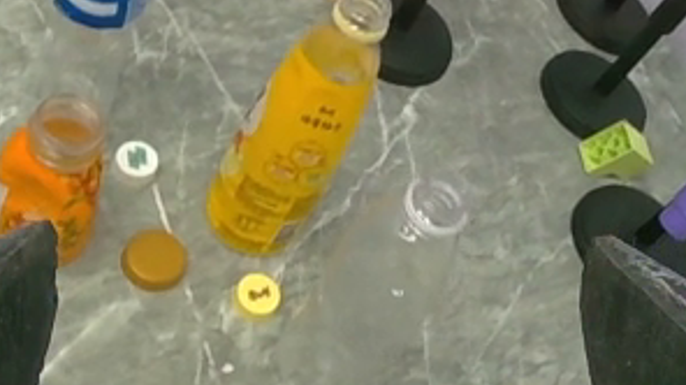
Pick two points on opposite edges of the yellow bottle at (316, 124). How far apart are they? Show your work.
True size ≈ 5.7 cm
Edge pixels: (262, 95), (348, 141)
Size in pixels = sqrt((348 - 262)^2 + (141 - 95)^2) = 98 px
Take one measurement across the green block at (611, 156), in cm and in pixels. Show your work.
True size ≈ 5.7 cm
Edge pixels: (585, 170), (645, 140)
Size in pixels = sqrt((645 - 585)^2 + (170 - 140)^2) = 67 px
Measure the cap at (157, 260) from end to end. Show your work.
True size ≈ 4.1 cm
Edge pixels: (121, 260), (186, 260)
Size in pixels = 186 - 121 = 65 px
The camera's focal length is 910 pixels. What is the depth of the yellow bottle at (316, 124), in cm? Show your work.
Distance = focal length * true size / size in pixels = 910 * 5.7 / 98 = 52.9 cm
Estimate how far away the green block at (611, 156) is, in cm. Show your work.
Distance = focal length * true size / size in pixels = 910 * 5.7 / 67 = 77.4 cm
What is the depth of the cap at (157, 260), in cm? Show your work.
Distance = focal length * true size / size in pixels = 910 * 4.1 / 65 = 57.4 cm
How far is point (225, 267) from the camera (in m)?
0.603
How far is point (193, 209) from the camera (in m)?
0.621
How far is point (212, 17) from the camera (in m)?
0.734
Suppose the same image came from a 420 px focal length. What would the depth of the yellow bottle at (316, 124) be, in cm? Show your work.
Distance = focal length * true size / size in pixels = 420 * 5.7 / 98 = 24.4 cm
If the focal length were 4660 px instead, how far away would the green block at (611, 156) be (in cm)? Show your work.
Distance = focal length * true size / size in pixels = 4660 * 5.7 / 67 = 396.4 cm
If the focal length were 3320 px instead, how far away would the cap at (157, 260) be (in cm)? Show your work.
Distance = focal length * true size / size in pixels = 3320 * 4.1 / 65 = 209.4 cm
